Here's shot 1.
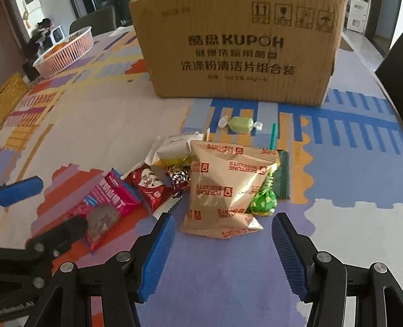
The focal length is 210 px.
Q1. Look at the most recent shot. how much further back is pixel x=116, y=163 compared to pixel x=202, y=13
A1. The distance from the camera to pixel x=116, y=163 minus the distance to pixel x=202, y=13 comes out to 0.067 metres.

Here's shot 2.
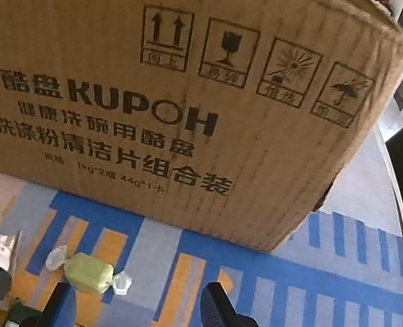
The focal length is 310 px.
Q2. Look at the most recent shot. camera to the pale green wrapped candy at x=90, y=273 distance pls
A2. The camera sees the pale green wrapped candy at x=90, y=273 at a depth of 0.145 metres.

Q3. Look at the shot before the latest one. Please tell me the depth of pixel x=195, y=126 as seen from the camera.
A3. Pixel x=195, y=126 has a depth from the camera of 0.243 metres.

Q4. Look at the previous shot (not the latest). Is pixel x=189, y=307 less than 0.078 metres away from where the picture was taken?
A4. no

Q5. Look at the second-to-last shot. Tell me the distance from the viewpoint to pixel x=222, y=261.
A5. Judging by eye, pixel x=222, y=261 is 0.152 metres from the camera.

